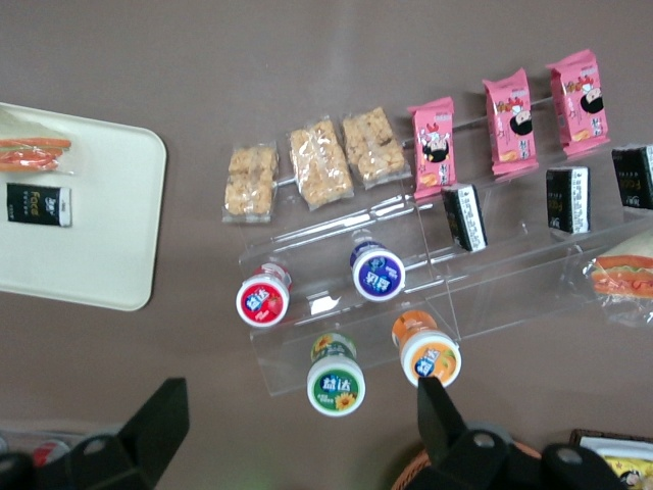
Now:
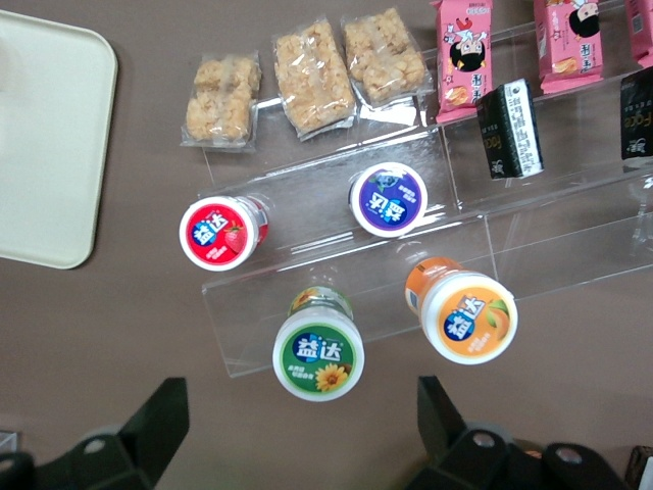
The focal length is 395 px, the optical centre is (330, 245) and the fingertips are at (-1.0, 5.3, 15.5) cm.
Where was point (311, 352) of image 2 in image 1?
[331, 386]
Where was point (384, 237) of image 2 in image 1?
[376, 300]
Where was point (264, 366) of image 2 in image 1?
[296, 387]
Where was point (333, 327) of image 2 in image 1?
[345, 370]
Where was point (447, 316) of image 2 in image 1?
[416, 361]
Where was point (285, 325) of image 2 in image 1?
[313, 368]
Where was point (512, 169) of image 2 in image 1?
[466, 245]
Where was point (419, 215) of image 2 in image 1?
[400, 285]
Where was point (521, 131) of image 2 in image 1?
[471, 220]
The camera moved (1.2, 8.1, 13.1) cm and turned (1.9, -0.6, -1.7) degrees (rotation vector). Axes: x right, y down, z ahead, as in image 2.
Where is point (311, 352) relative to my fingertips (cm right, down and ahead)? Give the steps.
Same point in image 1: (331, 386)
Lens distortion: small
Corrected for the turn = (331, 386) rotated by (-1.9, 0.6, 1.7) degrees = (331, 401)
Parallax in y = 401 - 352 = 49 px
Pixels from centre = 401 - 245 = 156 px
Depth = (focal length * move down - pixels from centre * move ahead) / parallax = (395 * 8.1 - 156 * 13.1) / 49 = (3199.5 - 2043.6) / 49 = 1155.9 / 49 = 23.6 cm
Right of the camera = (x - centre x) * depth / focal length = (311 - 330) * 23.6 / 395 = -1.1 cm
Down from the camera = (y - centre y) * depth / focal length = (352 - 245) * 23.6 / 395 = 6.4 cm
Offset = (right, down, depth) - fingertips = (-1.1, 6.4, 23.6) - (-1.0, 5.3, 15.5) = (-0.1, 1.1, 8.1) cm
Between the fingers? no
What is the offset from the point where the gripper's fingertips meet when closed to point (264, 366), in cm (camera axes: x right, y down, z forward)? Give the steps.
Same point in image 1: (296, 387)
Lens distortion: small
Corrected for the turn = (296, 387) rotated by (-1.9, 0.6, 1.7) degrees = (295, 401)
Parallax in y = 401 - 366 = 35 px
Pixels from centre = 401 - 245 = 156 px
Depth = (focal length * move down - pixels from centre * move ahead) / parallax = (395 * 8.1 - 156 * 13.1) / 35 = (3199.5 - 2043.6) / 35 = 1155.9 / 35 = 33.0 cm
Right of the camera = (x - centre x) * depth / focal length = (264 - 330) * 33.0 / 395 = -5.5 cm
Down from the camera = (y - centre y) * depth / focal length = (366 - 245) * 33.0 / 395 = 10.1 cm
Offset = (right, down, depth) - fingertips = (-5.5, 10.1, 33.0) - (-1.0, 5.3, 15.5) = (-4.5, 4.8, 17.5) cm
Between the fingers? no
